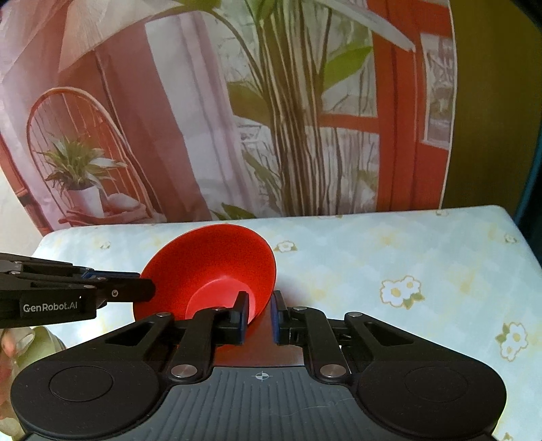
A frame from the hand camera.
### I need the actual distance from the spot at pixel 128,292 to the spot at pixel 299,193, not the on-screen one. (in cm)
28.9 centimetres

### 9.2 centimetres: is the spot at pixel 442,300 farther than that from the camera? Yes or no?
yes

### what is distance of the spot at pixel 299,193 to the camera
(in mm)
385 millimetres

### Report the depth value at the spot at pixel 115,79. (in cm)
30.0 centimetres

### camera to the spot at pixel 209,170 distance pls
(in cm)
39.9 centimetres

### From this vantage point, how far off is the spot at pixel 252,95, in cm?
29.5 centimetres

